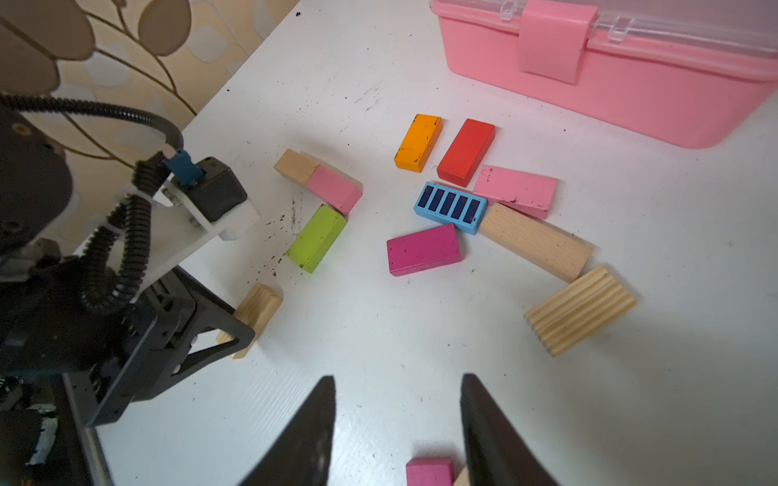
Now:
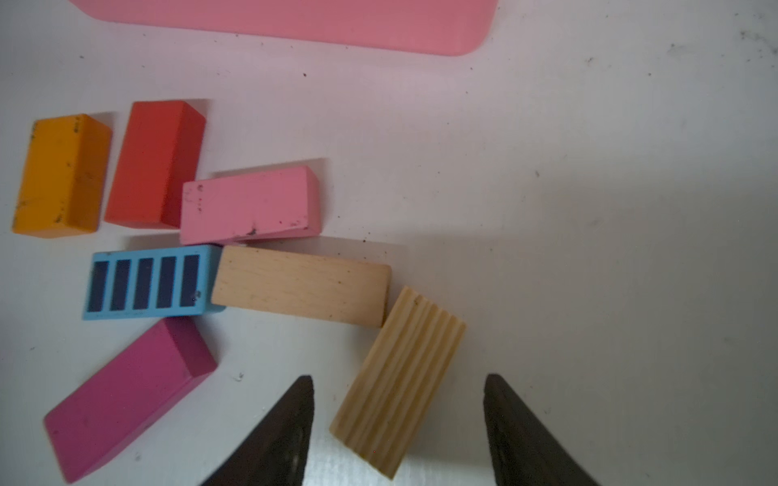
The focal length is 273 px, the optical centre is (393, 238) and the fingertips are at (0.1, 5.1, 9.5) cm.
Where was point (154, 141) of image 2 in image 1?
[472, 140]
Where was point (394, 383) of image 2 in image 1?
[575, 310]
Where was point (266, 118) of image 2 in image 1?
[532, 147]
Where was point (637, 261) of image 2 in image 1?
out of view
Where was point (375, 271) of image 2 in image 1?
[582, 248]
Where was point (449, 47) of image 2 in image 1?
[684, 141]
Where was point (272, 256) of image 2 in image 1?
[521, 217]
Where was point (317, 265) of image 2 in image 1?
[546, 232]
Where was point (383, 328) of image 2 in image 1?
[577, 280]
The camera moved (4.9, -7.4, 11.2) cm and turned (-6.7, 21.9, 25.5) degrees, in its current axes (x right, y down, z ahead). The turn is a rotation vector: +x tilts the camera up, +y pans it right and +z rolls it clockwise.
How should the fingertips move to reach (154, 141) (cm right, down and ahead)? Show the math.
Same point in image 1: (472, 140)
Lens distortion: small
Without the rotation = (472, 140) rotated by (6.7, -21.9, -25.5) degrees = (311, 101)
Shift in x = 311 − 154 = 157 px
Pixels from centre = 311 − 393 = -82 px
Depth = (focal length × move right − pixels from centre × move ahead) ÷ shift = (273 × 4.9 − (-82) × 11.2) ÷ 157 = (1337.7 − (-918.4)) ÷ 157 = 2256.1 ÷ 157 = 14.4 cm
Right of the camera ≈ -12.7 cm
Down from the camera ≈ -4.8 cm
Offset = (right, down, depth) − fingertips = (-12.7, -4.8, 14.4) − (0.1, 5.1, 9.5) = (-12.8, -9.9, 4.9) cm
Would closing now pinch that exact spot? no
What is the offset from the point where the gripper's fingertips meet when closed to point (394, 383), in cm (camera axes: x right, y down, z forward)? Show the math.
Same point in image 1: (575, 310)
Lens distortion: small
Without the rotation = (575, 310) rotated by (6.7, -21.9, -25.5) degrees = (456, 219)
Shift in y = 219 − 383 = -164 px
Pixels from centre = 219 − 238 = -19 px
Depth = (focal length × move down − pixels from centre × move ahead) ÷ shift = (273 × (-7.4) − (-19) × 11.2) ÷ (-164) = (-2020.2 − (-212.8)) ÷ (-164) = -1807.4 ÷ (-164) = 11.0 cm
Right of the camera ≈ 0.0 cm
Down from the camera ≈ 5.5 cm
Offset = (right, down, depth) − fingertips = (0.0, 5.5, 11.0) − (0.1, 5.1, 9.5) = (-0.1, 0.4, 1.5) cm
Would closing now pinch that exact spot? maybe
